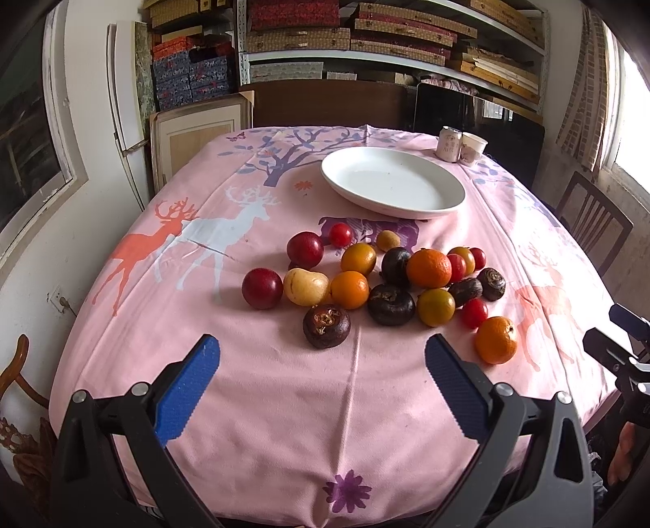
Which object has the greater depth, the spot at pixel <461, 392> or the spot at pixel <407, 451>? the spot at pixel <407, 451>
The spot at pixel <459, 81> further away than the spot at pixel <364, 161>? yes
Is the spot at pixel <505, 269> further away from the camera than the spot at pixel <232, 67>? no
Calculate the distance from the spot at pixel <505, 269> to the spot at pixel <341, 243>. about 23 cm
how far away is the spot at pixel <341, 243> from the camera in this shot about 29 cm
